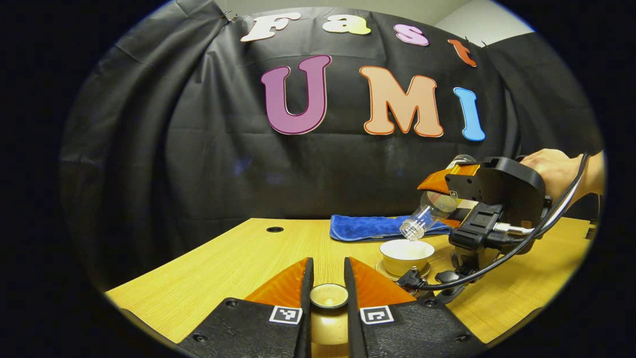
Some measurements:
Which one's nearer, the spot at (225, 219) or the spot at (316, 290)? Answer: the spot at (316, 290)
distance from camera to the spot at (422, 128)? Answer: ~0.565 m
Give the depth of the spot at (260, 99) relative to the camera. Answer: ~0.615 m
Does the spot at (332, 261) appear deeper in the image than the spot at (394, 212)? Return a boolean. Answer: false
